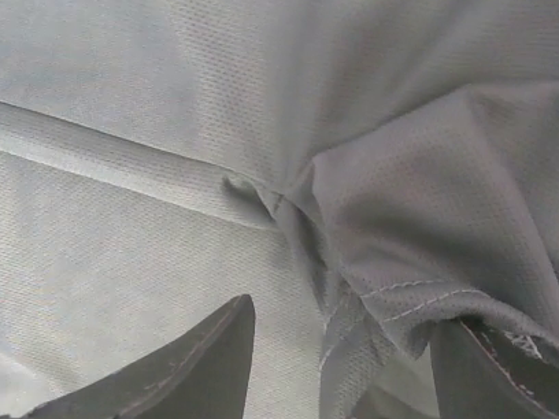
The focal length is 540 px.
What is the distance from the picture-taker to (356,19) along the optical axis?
13.0cm

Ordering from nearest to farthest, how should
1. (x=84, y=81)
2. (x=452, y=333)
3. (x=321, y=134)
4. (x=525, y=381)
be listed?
(x=525, y=381) < (x=452, y=333) < (x=321, y=134) < (x=84, y=81)

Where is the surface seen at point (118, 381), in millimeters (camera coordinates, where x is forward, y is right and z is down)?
(90, -26, 29)

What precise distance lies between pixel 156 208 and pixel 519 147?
10.8 centimetres

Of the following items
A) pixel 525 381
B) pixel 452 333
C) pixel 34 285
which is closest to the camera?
pixel 525 381

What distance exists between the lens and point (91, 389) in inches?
3.43

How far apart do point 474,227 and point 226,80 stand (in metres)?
0.075

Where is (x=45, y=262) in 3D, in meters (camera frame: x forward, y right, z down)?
(0.197, -0.082, 0.019)

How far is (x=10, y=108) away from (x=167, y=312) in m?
0.080

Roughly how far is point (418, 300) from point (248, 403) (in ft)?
0.293

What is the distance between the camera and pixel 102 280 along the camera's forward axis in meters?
0.191

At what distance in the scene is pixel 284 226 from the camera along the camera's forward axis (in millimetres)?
156

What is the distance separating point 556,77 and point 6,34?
15.2cm

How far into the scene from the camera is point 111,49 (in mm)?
158

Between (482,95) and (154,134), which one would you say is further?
(154,134)

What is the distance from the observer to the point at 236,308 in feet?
0.442

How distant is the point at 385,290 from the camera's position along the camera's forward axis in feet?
0.429

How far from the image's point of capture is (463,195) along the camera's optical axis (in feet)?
0.418

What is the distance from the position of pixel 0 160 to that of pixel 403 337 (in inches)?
5.65

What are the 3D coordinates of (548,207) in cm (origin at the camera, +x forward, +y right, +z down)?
(12.7, 6.7, -0.1)

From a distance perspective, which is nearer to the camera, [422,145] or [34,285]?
[422,145]

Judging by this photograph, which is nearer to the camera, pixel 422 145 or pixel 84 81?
pixel 422 145

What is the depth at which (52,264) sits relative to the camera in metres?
0.197
